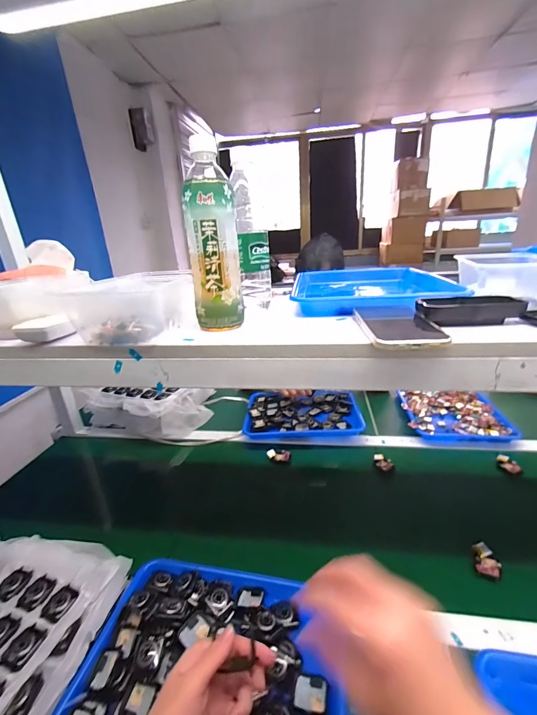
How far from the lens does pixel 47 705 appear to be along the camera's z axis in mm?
372

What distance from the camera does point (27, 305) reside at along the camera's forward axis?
47.3 centimetres

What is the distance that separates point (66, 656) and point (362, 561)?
1.371 feet

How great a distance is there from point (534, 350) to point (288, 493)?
78.4 cm

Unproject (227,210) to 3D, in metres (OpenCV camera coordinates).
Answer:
(-0.047, -0.171, 0.376)

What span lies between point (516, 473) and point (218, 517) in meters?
0.725

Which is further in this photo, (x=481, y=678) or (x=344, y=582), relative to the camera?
(x=481, y=678)

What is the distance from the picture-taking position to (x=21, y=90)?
3.622ft

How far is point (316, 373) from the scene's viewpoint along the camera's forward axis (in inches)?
14.37

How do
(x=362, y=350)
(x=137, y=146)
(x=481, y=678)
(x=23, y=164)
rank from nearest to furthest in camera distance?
(x=362, y=350)
(x=481, y=678)
(x=23, y=164)
(x=137, y=146)

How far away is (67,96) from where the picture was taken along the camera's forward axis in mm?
1482

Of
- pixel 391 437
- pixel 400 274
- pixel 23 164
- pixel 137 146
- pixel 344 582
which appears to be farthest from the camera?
pixel 137 146

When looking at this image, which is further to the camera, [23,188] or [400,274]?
[23,188]

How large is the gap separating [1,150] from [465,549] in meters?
1.522

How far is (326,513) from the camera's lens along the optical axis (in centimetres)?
94.3

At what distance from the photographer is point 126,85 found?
6.188ft

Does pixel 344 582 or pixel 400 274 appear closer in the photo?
pixel 344 582

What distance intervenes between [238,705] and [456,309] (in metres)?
0.463

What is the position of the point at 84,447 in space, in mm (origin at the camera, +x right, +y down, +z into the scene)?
(-570, 280, 1004)

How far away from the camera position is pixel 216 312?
0.406 metres

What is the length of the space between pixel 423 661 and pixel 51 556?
1.889 ft

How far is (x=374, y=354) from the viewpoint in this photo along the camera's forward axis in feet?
1.097

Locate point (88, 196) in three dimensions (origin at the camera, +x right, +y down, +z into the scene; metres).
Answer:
(-0.912, -0.821, 1.643)
